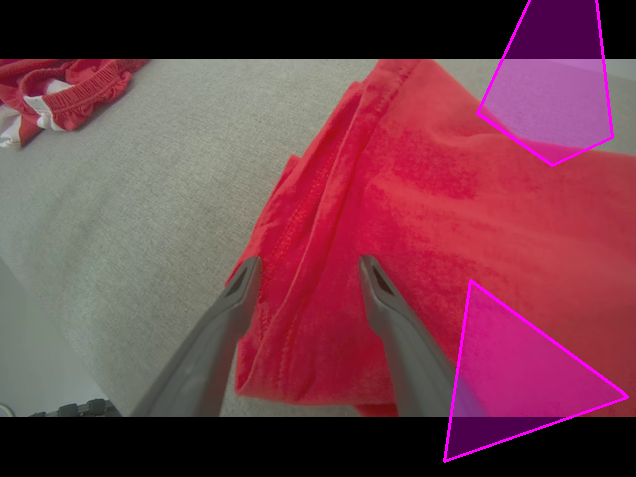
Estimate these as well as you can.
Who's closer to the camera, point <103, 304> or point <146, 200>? point <103, 304>
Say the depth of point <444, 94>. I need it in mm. approx. 126 millimeters
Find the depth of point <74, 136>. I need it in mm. approx. 240 millimeters
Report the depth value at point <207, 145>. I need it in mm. approx. 195 millimeters
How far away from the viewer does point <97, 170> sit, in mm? approx. 210 millimeters
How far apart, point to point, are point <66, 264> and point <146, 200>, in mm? approx. 81 millimeters
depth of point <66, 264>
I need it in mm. approx. 181 millimeters
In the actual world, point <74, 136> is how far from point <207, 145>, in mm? approx. 174 millimeters
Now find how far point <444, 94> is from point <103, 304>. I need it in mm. approx. 245 millimeters
